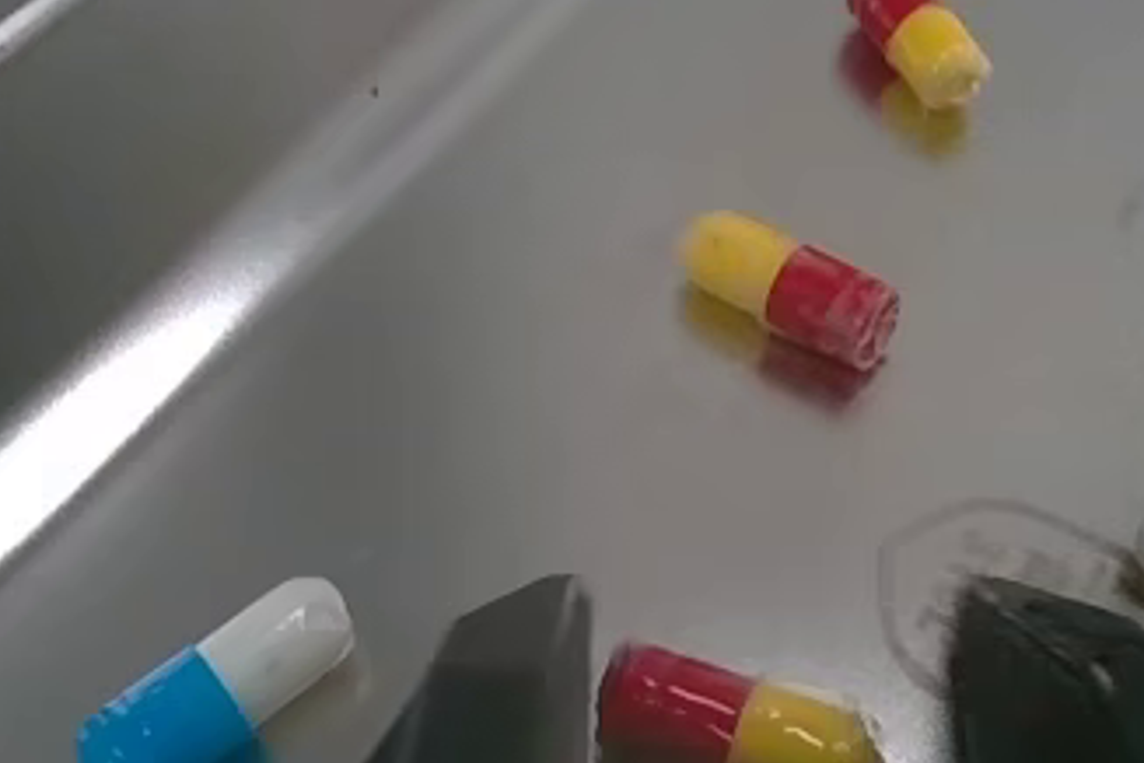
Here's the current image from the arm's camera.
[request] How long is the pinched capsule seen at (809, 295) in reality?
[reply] Approx. 2.0 cm.
